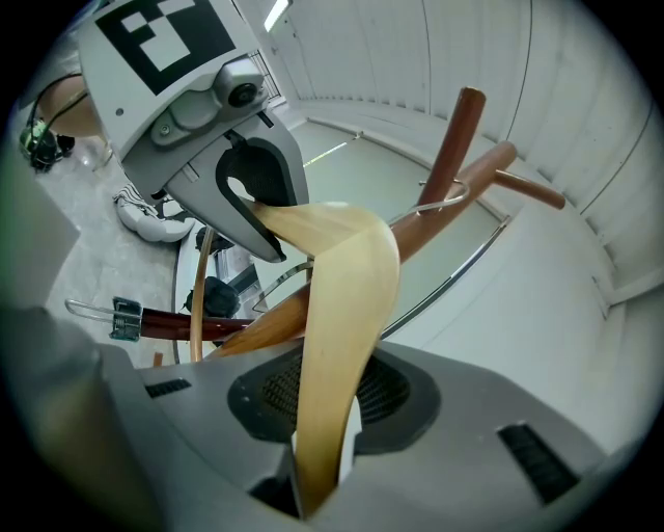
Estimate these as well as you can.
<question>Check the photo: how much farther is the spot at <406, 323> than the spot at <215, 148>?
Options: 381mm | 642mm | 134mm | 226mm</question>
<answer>642mm</answer>
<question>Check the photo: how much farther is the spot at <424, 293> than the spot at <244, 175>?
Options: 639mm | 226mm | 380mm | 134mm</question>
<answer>639mm</answer>
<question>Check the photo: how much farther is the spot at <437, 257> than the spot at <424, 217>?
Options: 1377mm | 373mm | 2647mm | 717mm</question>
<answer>717mm</answer>
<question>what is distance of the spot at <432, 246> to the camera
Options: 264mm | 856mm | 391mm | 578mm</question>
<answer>856mm</answer>
